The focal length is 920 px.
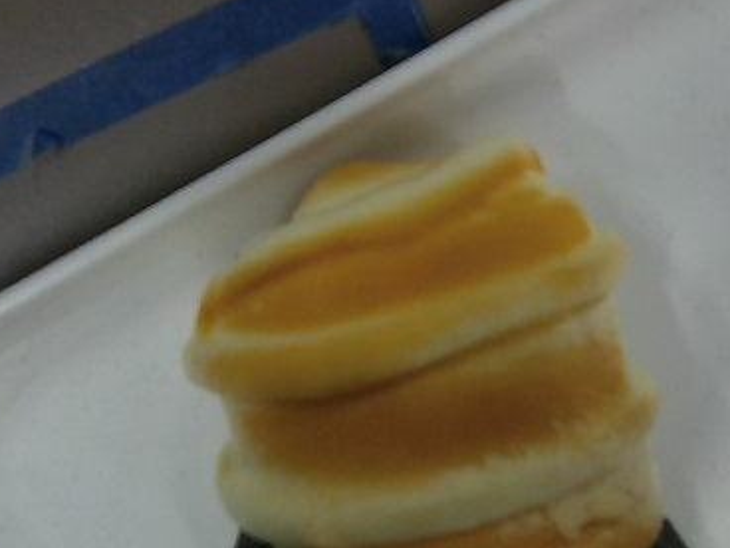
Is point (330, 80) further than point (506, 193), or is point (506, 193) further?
point (330, 80)

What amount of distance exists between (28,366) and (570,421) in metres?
0.09

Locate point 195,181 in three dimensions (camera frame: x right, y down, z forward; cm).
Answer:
(-2.8, -1.5, 15.3)

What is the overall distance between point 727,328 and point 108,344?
0.350ft

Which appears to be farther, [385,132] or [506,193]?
[385,132]

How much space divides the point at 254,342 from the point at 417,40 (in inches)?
2.27

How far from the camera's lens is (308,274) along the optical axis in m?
0.12

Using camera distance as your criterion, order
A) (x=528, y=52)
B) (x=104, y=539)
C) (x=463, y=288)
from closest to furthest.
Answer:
(x=463, y=288) < (x=528, y=52) < (x=104, y=539)

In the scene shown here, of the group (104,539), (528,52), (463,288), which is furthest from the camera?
(104,539)

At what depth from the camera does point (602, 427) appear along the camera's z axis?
0.12m

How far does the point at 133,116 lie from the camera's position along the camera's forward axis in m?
0.15

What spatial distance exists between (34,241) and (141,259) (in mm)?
19

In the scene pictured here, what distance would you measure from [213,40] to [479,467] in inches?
3.09

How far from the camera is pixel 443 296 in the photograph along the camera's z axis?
11.9cm

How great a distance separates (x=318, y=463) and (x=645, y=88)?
0.08m

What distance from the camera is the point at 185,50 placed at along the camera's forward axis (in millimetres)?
147

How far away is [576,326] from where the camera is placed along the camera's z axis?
4.81 inches

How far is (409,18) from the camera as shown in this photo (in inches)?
5.74

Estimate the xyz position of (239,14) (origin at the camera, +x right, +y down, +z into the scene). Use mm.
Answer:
(-20, -41, 145)

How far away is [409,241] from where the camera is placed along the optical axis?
12.2cm

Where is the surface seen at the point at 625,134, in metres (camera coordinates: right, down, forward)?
(0.043, -0.023, 0.150)

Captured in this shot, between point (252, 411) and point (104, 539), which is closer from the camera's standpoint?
point (252, 411)

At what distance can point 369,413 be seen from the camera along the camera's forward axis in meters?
0.12
